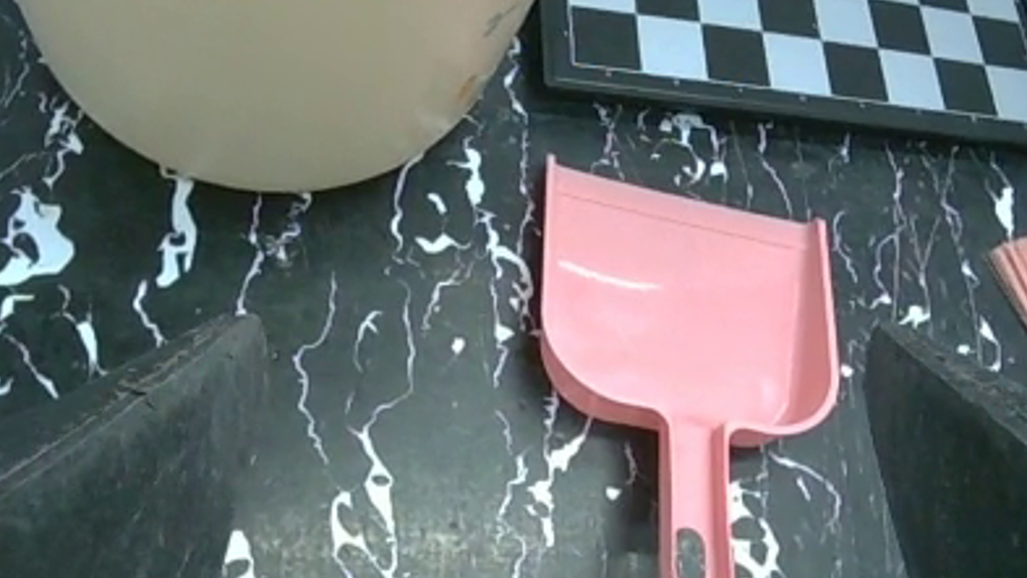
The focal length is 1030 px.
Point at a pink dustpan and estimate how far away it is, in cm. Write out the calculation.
Location: (685, 307)
Endpoints: (555, 385), (837, 385)
Size in the image = 837 − 555 = 282 px
Real size ≈ 13.0 cm
Depth = focal length × real size / size in the image = 1030 × 13.0 / 282 = 47.5 cm
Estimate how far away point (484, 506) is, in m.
0.414
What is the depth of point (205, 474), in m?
0.128
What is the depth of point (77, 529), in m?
0.095
